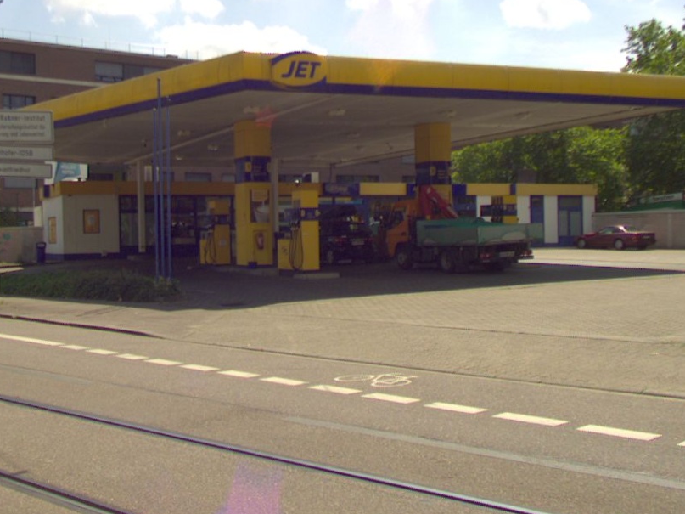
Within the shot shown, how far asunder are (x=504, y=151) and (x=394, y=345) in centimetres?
4460

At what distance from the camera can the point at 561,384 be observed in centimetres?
893

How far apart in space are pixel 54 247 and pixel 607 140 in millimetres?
34017

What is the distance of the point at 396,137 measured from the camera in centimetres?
3322

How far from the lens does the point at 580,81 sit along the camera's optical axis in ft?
80.2

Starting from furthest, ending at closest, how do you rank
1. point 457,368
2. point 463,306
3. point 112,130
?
point 112,130 > point 463,306 > point 457,368

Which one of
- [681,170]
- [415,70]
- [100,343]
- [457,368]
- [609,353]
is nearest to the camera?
[457,368]

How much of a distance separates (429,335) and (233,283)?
10785 millimetres

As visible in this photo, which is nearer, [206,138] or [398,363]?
[398,363]

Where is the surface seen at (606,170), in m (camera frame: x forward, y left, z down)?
(54.26, -15.79, -5.16)

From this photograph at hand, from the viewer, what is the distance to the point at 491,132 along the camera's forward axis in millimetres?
33830

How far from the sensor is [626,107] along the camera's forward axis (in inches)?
1113

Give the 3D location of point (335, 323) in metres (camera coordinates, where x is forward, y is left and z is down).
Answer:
(14.17, 0.14, 1.07)

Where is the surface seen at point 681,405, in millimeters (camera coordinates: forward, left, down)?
(7922, -2912, 1258)

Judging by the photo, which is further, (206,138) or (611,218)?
(611,218)

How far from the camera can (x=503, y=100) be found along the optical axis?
2503cm

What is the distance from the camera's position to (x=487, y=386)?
8.65 m

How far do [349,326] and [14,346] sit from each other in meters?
5.26

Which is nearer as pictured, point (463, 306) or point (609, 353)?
point (609, 353)

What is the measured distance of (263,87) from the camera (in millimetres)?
19738

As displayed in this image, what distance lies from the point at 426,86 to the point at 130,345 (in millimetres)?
12316

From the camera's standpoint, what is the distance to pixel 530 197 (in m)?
49.9

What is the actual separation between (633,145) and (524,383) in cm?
5107
